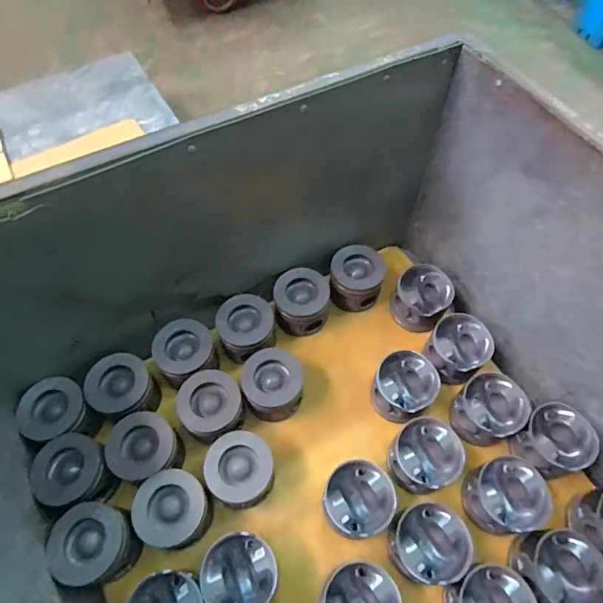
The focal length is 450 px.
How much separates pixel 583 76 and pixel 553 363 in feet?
4.879

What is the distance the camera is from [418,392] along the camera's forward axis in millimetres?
664

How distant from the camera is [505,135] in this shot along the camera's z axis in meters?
0.557

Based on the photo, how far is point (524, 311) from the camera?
667mm

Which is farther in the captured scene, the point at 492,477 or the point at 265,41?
the point at 265,41

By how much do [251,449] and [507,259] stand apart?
0.446 metres

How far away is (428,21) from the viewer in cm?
178.8

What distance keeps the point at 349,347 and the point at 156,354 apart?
304mm

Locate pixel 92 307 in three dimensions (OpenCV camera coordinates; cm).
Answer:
(-28.6, 0.9, 61.9)

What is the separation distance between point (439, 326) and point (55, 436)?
59.1 centimetres

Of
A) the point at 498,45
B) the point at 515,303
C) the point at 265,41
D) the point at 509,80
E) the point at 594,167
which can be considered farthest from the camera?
the point at 265,41

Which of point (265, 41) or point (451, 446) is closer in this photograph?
point (451, 446)

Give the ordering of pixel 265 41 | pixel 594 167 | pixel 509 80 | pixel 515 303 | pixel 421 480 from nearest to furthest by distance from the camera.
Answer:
pixel 594 167
pixel 509 80
pixel 421 480
pixel 515 303
pixel 265 41

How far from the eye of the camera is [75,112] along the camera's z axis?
1.240 meters

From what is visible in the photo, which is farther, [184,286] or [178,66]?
[178,66]

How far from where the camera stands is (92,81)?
1291mm

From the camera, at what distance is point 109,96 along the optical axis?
1225 mm

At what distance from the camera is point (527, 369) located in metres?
0.713

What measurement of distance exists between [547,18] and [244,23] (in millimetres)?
1244

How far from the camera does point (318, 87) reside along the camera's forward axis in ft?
1.689

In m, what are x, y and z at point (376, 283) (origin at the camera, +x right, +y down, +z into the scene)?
(0.123, -0.030, 0.740)

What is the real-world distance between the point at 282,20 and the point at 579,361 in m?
1.750

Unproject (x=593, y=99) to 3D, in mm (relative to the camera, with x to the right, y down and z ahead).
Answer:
(1010, -700, 1570)
